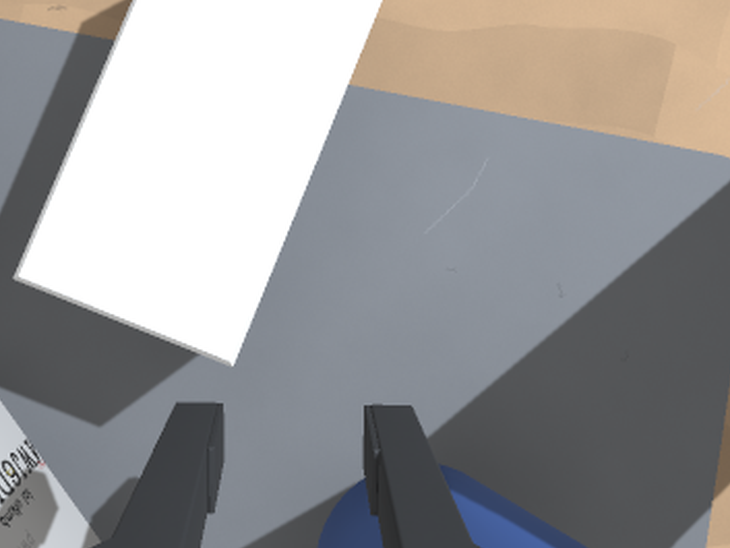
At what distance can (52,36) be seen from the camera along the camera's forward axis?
0.200 metres

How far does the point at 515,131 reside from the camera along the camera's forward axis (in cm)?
22.3

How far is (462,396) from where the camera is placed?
22.5cm

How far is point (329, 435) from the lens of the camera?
220mm

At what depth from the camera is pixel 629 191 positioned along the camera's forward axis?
0.229 metres

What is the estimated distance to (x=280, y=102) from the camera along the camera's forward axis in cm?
14.7

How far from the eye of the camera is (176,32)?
0.143 m

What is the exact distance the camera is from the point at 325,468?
0.724 feet
